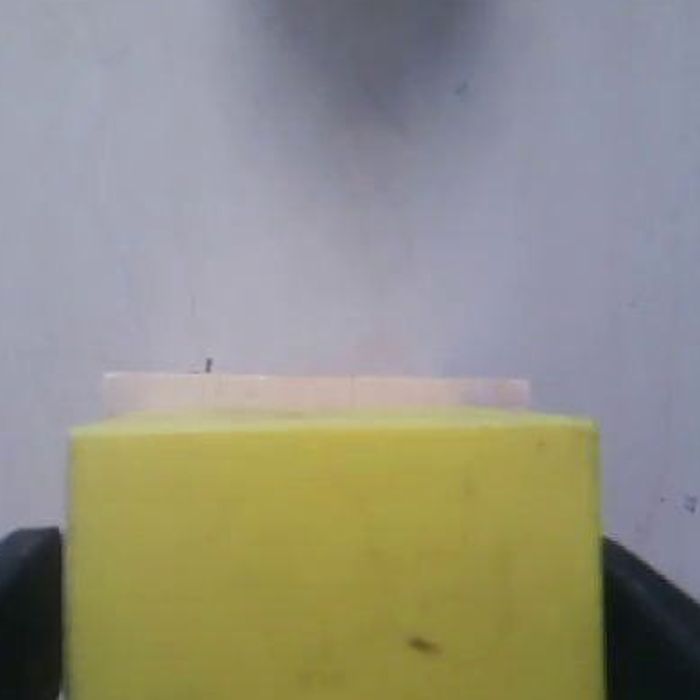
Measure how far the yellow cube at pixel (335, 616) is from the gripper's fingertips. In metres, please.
0.020 metres
